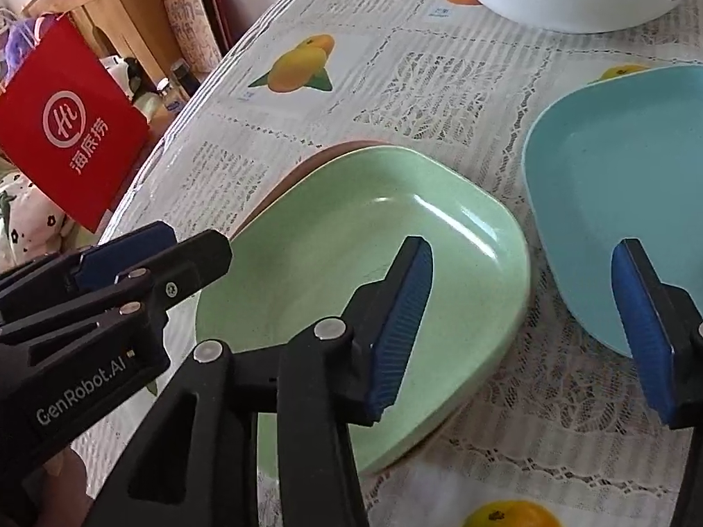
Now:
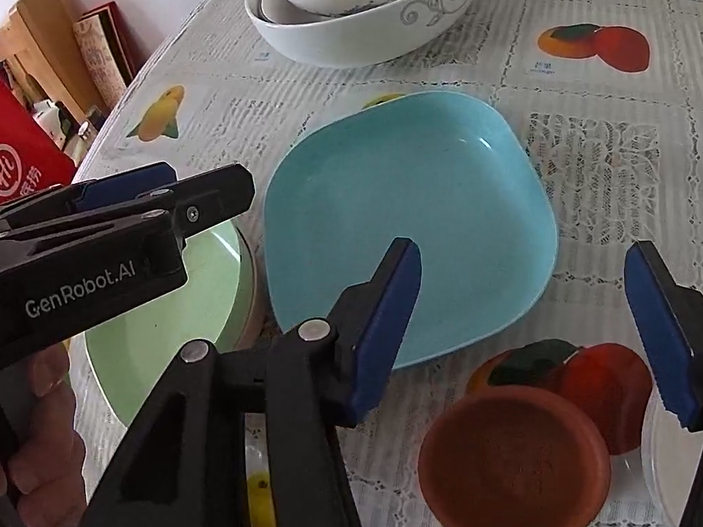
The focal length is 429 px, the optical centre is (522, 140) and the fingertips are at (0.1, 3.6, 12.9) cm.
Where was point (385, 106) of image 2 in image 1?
[645, 74]
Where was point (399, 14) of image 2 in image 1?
out of view
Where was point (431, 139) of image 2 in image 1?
out of view
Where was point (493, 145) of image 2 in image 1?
out of view
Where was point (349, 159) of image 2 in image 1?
[617, 121]
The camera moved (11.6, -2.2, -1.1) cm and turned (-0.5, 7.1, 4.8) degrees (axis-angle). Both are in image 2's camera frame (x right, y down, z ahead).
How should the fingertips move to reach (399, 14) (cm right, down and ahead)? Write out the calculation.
Match in image 1: out of view, so can't triangulate
Estimated depth ≈ 24.3 cm
Right of the camera ≈ -7.4 cm
Down from the camera ≈ -7.6 cm
Offset = (right, down, depth) - fingertips = (-7.4, -7.6, 24.3) - (0.1, 3.6, 12.9) = (-7.5, -11.2, 11.4) cm
Between the fingers? no
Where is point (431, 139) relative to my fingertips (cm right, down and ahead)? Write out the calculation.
Match in image 1: out of view, so can't triangulate
Estimated depth ≈ 24.1 cm
Right of the camera = (x - centre x) × depth / focal length = (431 - 522) × 24.1 / 429 = -5.1 cm
Down from the camera = (y - centre y) × depth / focal length = (139 - 140) × 24.1 / 429 = -0.1 cm
Offset = (right, down, depth) - fingertips = (-5.1, -0.1, 24.1) - (0.1, 3.6, 12.9) = (-5.2, -3.7, 11.2) cm
Between the fingers? no
